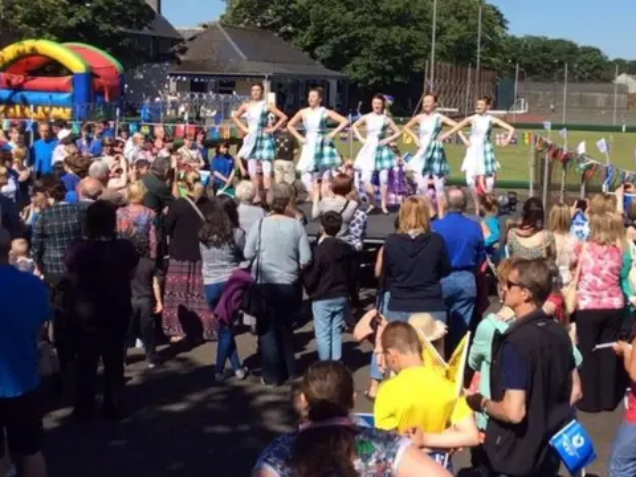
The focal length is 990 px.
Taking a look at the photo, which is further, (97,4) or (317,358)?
(97,4)

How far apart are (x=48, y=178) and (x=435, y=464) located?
20.1 feet

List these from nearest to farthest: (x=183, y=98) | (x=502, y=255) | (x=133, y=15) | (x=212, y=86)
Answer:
1. (x=502, y=255)
2. (x=183, y=98)
3. (x=133, y=15)
4. (x=212, y=86)

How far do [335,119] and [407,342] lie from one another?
9214 millimetres

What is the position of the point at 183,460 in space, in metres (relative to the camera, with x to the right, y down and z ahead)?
(-0.91, 1.50, 6.70)

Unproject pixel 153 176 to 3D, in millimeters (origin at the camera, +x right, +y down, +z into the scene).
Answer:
(-1681, -628, 10148)

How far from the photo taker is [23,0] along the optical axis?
1629 inches

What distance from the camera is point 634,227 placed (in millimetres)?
8769

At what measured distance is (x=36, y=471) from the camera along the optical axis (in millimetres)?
5354

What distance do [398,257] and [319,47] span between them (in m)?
63.4

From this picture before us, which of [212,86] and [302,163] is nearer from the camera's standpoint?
[302,163]

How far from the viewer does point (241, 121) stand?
1463cm

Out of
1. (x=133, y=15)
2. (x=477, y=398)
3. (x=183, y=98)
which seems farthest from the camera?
(x=133, y=15)

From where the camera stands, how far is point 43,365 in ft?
19.0

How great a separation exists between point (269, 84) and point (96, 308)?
5090 centimetres

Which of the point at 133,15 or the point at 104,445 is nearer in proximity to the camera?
the point at 104,445

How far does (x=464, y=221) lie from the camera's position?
7868 mm

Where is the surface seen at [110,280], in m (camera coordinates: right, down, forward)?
(-1.47, 0.30, 7.05)

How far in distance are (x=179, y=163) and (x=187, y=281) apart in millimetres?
5594

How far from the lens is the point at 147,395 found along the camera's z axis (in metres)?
8.18

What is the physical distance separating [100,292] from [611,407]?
13.6ft

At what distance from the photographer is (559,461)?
4.54 meters

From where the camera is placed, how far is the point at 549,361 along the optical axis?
4.31 metres
